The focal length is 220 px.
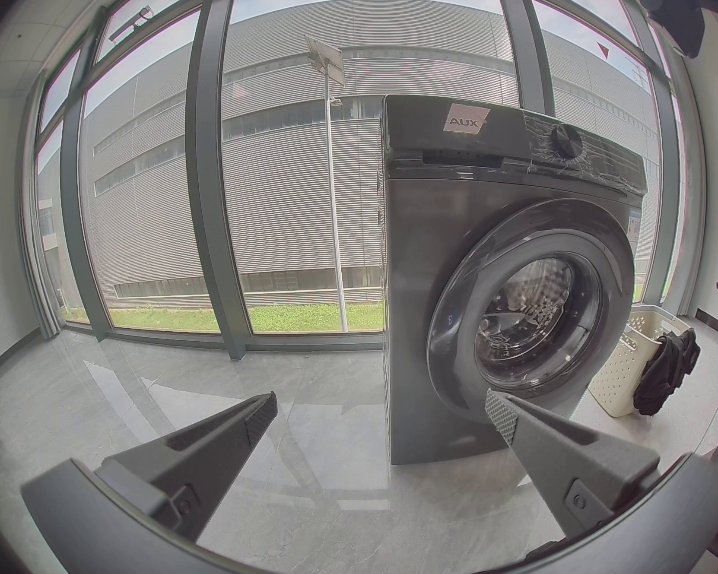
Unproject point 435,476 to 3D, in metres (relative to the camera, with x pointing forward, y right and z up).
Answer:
(0.488, 0.203, -0.530)

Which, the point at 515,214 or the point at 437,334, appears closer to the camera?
the point at 515,214

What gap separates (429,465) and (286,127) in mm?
1343

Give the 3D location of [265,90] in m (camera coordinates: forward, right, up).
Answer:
(0.755, -0.430, 0.867)

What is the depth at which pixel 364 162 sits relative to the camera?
0.861 m

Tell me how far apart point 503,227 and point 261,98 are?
1.114 m

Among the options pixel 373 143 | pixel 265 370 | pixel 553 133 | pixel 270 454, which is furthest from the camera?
pixel 265 370

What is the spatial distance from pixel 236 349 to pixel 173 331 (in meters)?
0.648

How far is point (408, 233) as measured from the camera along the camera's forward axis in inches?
12.00

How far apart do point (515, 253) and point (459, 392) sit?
0.267 metres

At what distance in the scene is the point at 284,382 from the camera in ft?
2.995

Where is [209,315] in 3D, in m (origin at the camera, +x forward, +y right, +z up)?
(1.167, -0.864, -0.168)

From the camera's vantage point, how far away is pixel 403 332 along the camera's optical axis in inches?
14.28

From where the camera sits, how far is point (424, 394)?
0.411m

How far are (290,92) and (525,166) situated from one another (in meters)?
0.998

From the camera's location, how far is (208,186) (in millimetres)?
821

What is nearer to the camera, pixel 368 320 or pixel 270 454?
pixel 270 454

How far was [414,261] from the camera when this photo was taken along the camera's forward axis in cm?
31.9

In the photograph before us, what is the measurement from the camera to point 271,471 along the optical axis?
53.2 cm

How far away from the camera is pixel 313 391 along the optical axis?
85.6cm

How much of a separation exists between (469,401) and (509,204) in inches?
14.40

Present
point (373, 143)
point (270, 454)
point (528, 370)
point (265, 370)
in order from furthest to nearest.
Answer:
1. point (265, 370)
2. point (373, 143)
3. point (270, 454)
4. point (528, 370)

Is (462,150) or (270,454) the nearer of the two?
(462,150)
